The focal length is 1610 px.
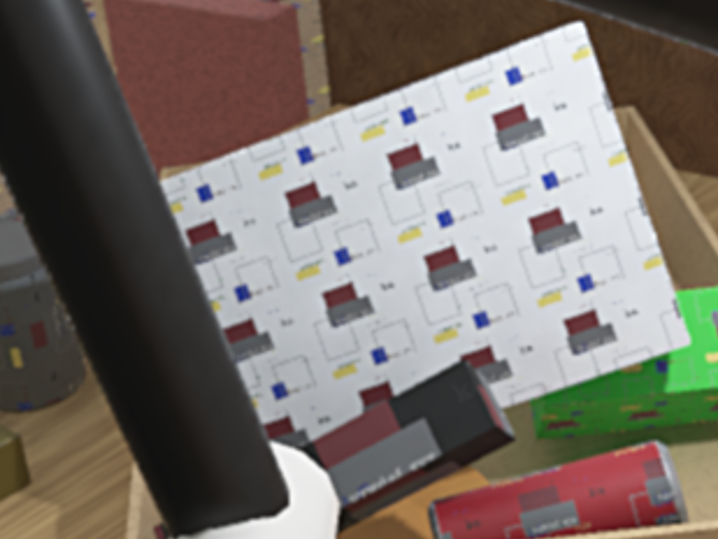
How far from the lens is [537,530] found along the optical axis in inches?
34.45

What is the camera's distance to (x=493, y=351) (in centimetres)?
96.4

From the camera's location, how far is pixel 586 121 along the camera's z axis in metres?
0.946

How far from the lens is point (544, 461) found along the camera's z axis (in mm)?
1049

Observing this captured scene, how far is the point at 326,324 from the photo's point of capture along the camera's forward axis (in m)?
0.964

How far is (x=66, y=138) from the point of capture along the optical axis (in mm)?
612

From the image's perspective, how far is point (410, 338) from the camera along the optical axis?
0.964 m

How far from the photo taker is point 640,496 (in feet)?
2.860

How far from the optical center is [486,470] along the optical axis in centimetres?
104.5
